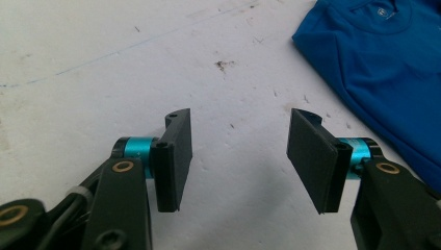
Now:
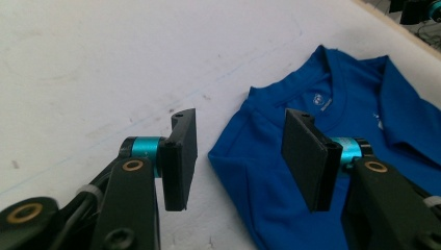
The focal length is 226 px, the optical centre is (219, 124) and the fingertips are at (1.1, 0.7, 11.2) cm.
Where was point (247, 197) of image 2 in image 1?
[336, 62]
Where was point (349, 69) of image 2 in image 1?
out of view
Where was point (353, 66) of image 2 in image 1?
out of view
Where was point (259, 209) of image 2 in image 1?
[347, 74]
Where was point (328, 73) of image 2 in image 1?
out of view
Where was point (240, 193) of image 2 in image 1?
[330, 60]
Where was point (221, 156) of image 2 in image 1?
[307, 32]
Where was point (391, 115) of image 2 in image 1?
out of view
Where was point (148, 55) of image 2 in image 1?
out of view
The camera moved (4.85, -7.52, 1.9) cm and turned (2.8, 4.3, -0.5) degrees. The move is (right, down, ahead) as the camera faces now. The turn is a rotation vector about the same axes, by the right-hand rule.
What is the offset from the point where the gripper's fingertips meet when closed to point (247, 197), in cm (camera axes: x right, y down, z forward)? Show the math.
Match in image 1: (336, 62)
Lens distortion: small
With the camera's turn undone = (336, 62) rotated by (-2.8, -4.3, 0.5) degrees = (315, 77)
Shift in y = 77 - 197 = -120 px
Pixels from centre = 77 - 124 = -47 px
Depth = (focal length · move down - pixels from centre · move ahead) / shift = (226 · (-7.52) - (-47) · 1.9) / (-120) = (-1699.52 - (-89.3)) / (-120) = -1610.22 / (-120) = 13.4 cm
Right of the camera = (x - centre x) · depth / focal length = (247 - 219) · 13.4 / 226 = 1.7 cm
Down from the camera = (y - centre y) · depth / focal length = (197 - 124) · 13.4 / 226 = 4.3 cm
Offset = (right, down, depth) - fingertips = (1.7, 4.3, 13.4) - (1.1, 0.7, 11.2) = (0.6, 3.6, 2.2) cm
Between the fingers? no
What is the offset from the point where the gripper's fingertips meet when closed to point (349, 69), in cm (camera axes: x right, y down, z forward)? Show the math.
Match in image 1: out of view, so can't triangulate
Estimated depth ≈ 25.3 cm
Right of the camera ≈ 14.8 cm
Down from the camera ≈ -6.2 cm
Offset = (right, down, depth) - fingertips = (14.8, -6.2, 25.3) - (1.1, 0.7, 11.2) = (13.7, -6.9, 14.1) cm
Between the fingers? no
